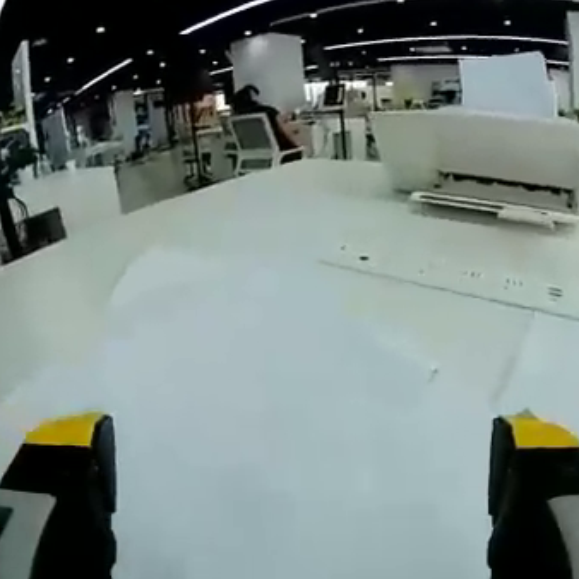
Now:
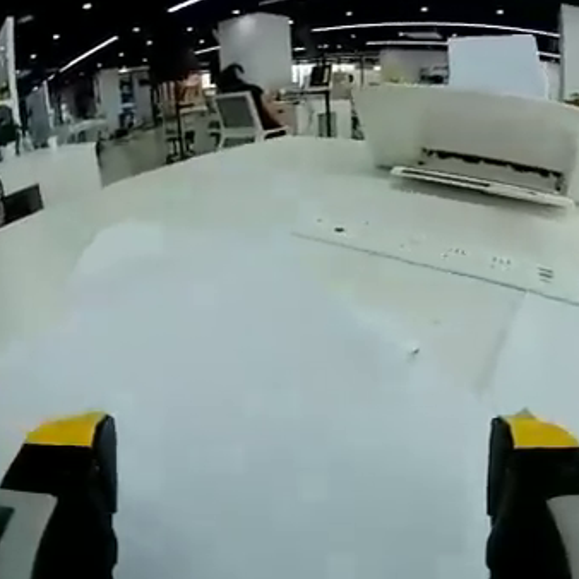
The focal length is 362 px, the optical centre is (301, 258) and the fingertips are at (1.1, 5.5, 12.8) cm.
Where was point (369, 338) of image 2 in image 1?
[383, 359]
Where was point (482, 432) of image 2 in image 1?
[485, 436]
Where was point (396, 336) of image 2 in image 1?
[411, 357]
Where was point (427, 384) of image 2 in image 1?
[439, 401]
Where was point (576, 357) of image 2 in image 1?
out of view
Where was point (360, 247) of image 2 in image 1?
[380, 273]
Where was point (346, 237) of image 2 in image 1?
[370, 265]
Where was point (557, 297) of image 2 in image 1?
[566, 314]
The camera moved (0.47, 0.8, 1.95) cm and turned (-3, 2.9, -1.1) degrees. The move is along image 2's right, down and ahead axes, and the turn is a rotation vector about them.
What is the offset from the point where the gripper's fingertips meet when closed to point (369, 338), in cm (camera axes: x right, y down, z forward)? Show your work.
In image 1: (383, 359)
Lens distortion: small
Without the rotation = (383, 359) rotated by (3, -2.9, 1.1) degrees = (361, 339)
Disparity in x = 361 − 369 = -8 px, too small to triangulate
Depth by eye ≈ 20.3 cm
Right of the camera = (x − centre x) × depth ÷ focal length = (369 − 301) × 20.3 ÷ 362 = 3.8 cm
Down from the camera = (y − centre y) × depth ÷ focal length = (338 − 258) × 20.3 ÷ 362 = 4.5 cm
From the fingertips = (right, down, depth) − fingertips = (3.8, 4.5, 20.3) − (1.1, 5.5, 12.8) = (2.7, -1.0, 7.5) cm
Would the fingertips close on that exact spot? no
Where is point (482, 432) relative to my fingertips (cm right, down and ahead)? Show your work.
In image 1: (485, 436)
Lens distortion: too large to triangulate
Depth by eye ≈ 13.4 cm
Right of the camera ≈ 8.1 cm
Down from the camera ≈ 7.8 cm
From the fingertips = (right, down, depth) − fingertips = (8.1, 7.8, 13.4) − (1.1, 5.5, 12.8) = (7.0, 2.3, 0.6) cm
Would the fingertips close on that exact spot? no
